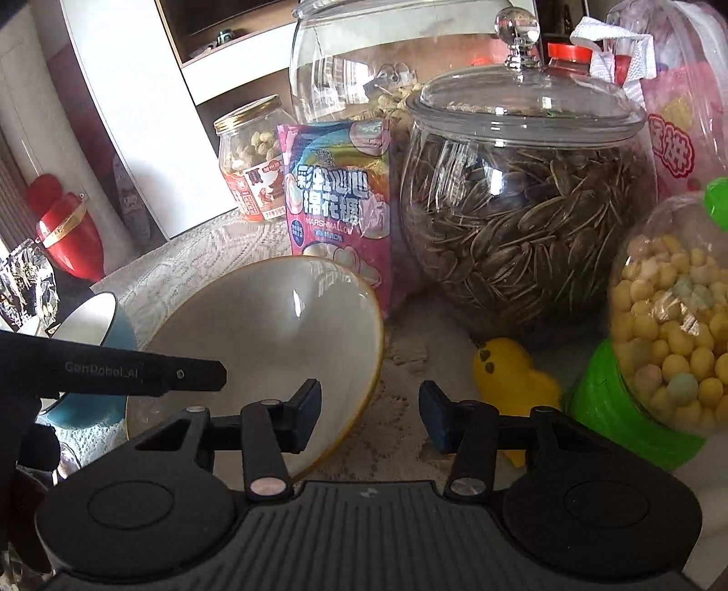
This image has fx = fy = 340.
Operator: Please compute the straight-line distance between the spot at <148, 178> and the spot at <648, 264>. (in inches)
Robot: 69.5 inches
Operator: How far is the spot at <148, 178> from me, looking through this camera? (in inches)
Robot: 50.7 inches
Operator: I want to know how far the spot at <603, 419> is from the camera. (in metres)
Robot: 0.110 metres
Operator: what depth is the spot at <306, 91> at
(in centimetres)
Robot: 31.2 centimetres
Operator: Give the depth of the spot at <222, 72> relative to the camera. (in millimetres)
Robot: 1086 millimetres
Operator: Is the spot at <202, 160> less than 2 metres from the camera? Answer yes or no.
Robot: yes
